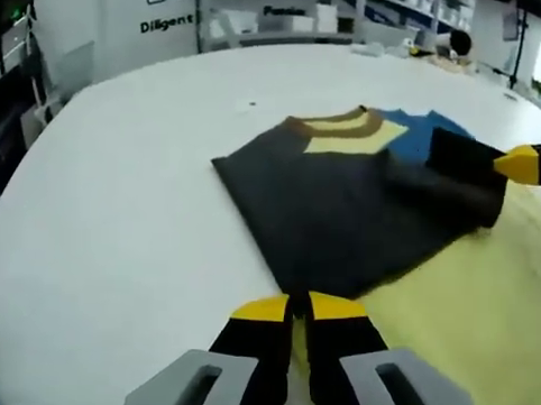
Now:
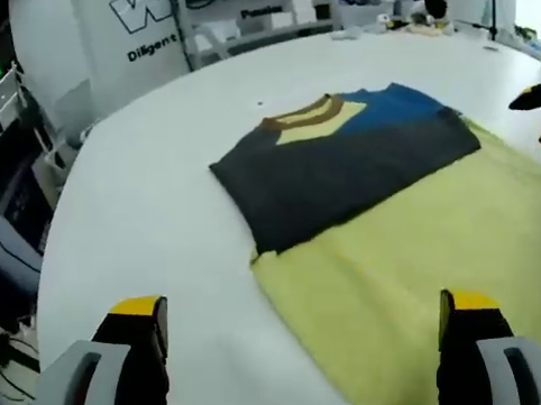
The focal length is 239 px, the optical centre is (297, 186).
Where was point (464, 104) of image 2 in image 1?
hidden
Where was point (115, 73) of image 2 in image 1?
[122, 41]
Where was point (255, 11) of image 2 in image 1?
[278, 10]
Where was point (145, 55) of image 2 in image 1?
[157, 29]
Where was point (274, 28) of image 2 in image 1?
[293, 30]
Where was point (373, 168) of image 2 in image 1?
[389, 234]
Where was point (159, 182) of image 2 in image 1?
[107, 181]
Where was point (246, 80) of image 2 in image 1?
[247, 74]
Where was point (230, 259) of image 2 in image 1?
[160, 333]
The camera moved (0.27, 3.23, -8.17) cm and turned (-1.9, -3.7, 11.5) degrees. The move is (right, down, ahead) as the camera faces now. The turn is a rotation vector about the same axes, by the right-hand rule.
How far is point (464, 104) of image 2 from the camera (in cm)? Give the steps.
In image 1: hidden, so can't triangulate
Depth by eye ≈ 33.1 cm
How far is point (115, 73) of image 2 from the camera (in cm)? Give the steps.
In image 1: (122, 41)
Lens distortion: too large to triangulate
Depth by eye ≈ 162.0 cm
